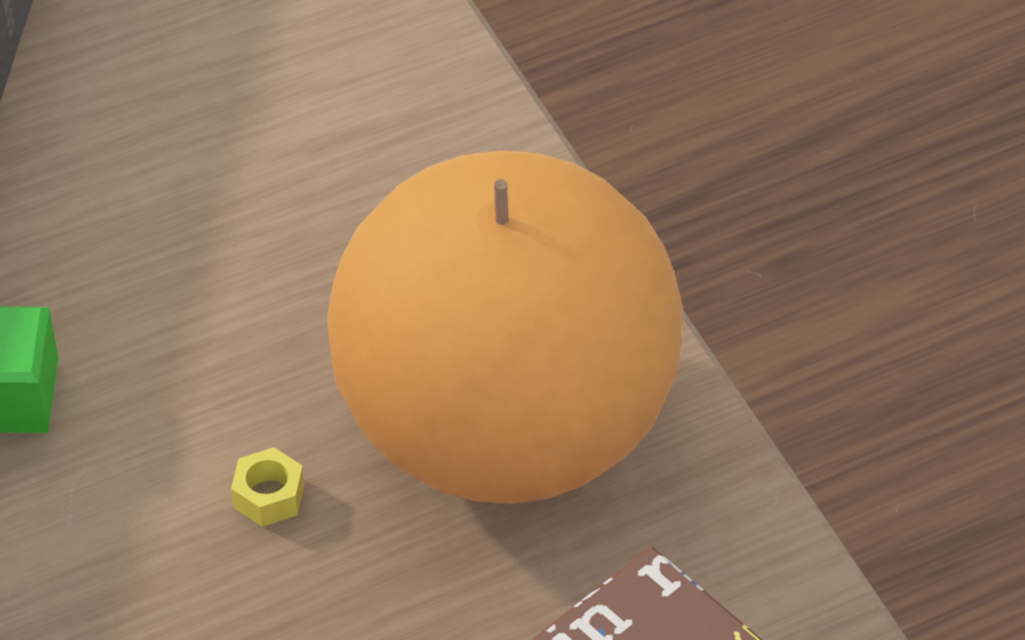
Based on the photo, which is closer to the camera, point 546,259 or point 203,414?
point 546,259

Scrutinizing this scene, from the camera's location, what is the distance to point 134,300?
2.512 feet

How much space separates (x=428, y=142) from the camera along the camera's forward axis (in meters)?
0.792

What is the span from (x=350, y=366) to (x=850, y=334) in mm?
941

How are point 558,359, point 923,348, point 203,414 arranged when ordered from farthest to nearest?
point 923,348
point 203,414
point 558,359

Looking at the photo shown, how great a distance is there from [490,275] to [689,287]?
961 millimetres

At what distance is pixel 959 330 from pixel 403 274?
0.959m

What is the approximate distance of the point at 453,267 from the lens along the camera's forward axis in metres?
0.689

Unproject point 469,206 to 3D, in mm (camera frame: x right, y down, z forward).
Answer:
(-8, -21, 697)

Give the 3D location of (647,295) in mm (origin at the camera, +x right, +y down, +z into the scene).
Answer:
(25, -5, 698)

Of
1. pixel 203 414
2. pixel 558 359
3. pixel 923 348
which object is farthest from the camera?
pixel 923 348

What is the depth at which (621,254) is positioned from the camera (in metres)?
0.696

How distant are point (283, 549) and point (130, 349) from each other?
0.061 meters

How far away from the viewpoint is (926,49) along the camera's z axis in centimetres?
173.4

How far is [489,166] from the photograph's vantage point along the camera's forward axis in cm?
70.6

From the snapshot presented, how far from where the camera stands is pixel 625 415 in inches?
27.51

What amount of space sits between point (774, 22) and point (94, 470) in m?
1.043

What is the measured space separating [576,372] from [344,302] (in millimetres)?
48

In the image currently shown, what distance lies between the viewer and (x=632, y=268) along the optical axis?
2.287ft

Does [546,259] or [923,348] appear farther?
[923,348]

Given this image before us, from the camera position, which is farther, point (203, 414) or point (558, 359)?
point (203, 414)

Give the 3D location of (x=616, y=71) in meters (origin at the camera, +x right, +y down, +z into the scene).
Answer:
(0.048, -0.116, 1.728)

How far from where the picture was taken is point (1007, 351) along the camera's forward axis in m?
1.618
